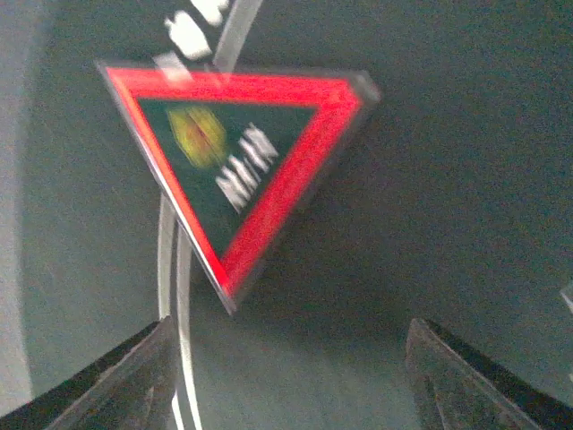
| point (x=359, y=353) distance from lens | 4.0 inches |
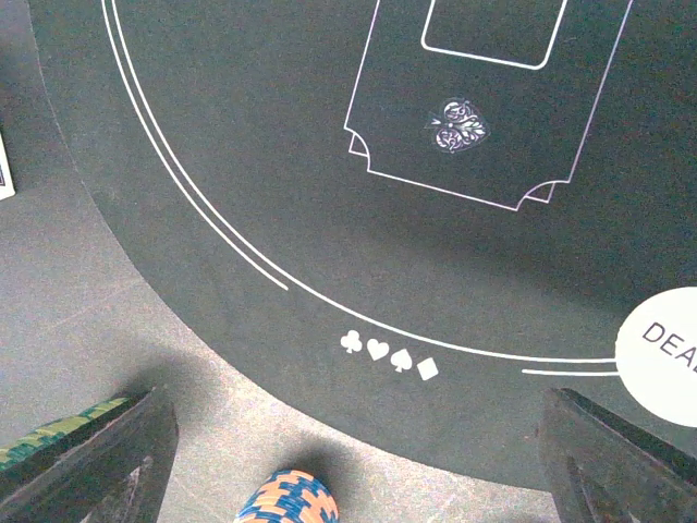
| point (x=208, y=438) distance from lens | 8.0 inches |
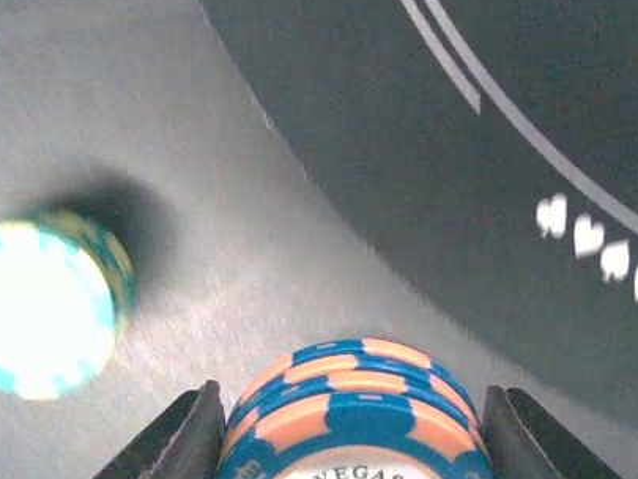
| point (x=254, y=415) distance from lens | 3.2 inches |
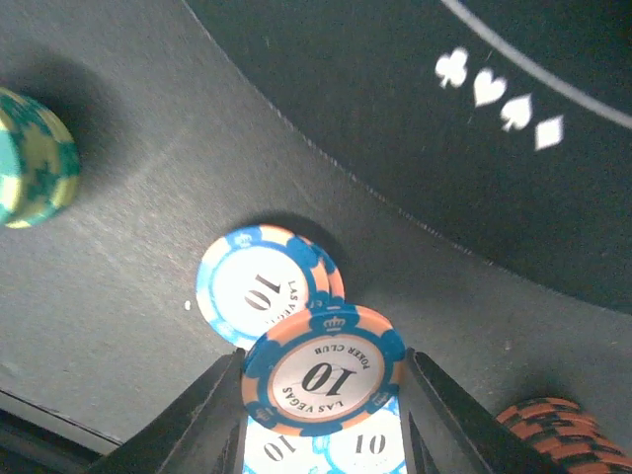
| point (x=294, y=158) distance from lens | 4.5 inches |
